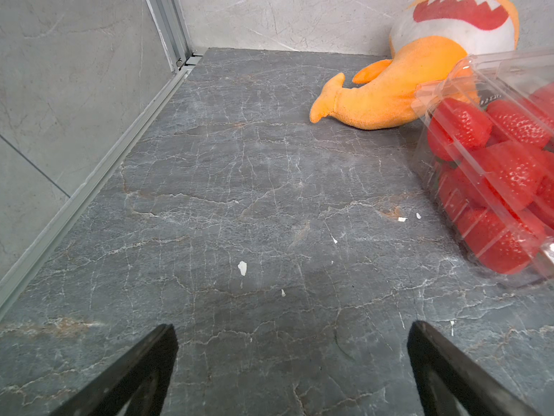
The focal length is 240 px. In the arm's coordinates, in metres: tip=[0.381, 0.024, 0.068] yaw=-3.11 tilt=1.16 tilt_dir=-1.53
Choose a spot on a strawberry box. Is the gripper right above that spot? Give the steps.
Strawberry box: pixel (521, 161)
Spot straight below the gripper: (294, 363)
Gap right in the image ~ 0.127 m
Gap up in the image ~ 0.078 m
Image right, in the arm's axes = (cos(yaw), sin(yaw)) = (cos(-3.11), sin(-3.11)) = (-1.000, -0.032)
Image up, in the arm's axes = (-sin(yaw), cos(yaw)) = (0.032, -1.000)
Move = gap right * image right + gap up * image up = 0.127 * (-1.000, -0.032) + 0.078 * (0.032, -1.000) = (-0.125, -0.082) m
Goal = tip + move = (0.381, 0.024) + (-0.125, -0.082) = (0.256, -0.058) m
Length of the move = sqrt((-0.125)**2 + (-0.082)**2) = 0.149 m
Lined up (within 0.02 m)? 0.149 >= 0.02, so no
